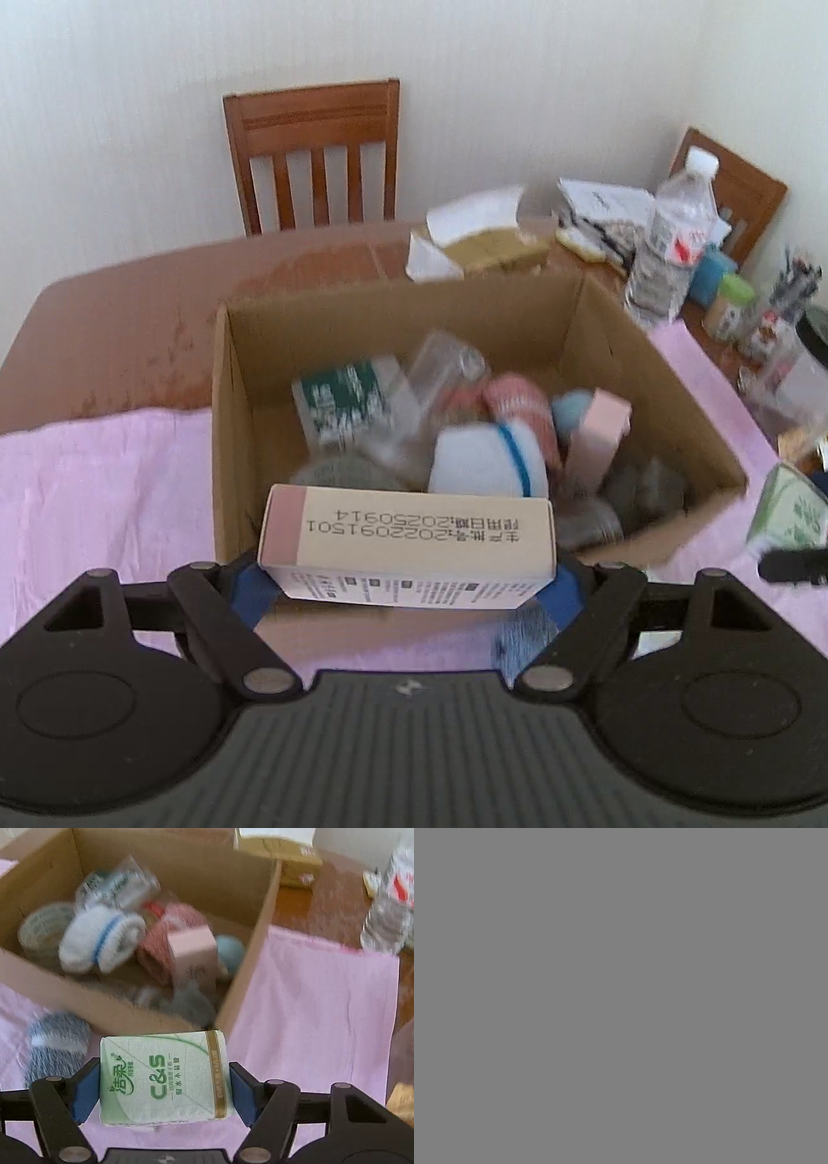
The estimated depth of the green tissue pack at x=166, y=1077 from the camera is 12.6 cm.
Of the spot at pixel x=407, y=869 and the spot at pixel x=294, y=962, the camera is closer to the spot at pixel x=407, y=869.
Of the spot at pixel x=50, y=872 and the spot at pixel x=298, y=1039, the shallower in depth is the spot at pixel x=298, y=1039.
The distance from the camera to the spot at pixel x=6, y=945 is 31.8 cm.
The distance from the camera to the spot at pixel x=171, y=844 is 32.9 cm.
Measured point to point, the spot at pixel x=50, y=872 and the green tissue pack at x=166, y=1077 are 35.8 cm apart.
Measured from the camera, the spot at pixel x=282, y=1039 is 30.3 cm away.
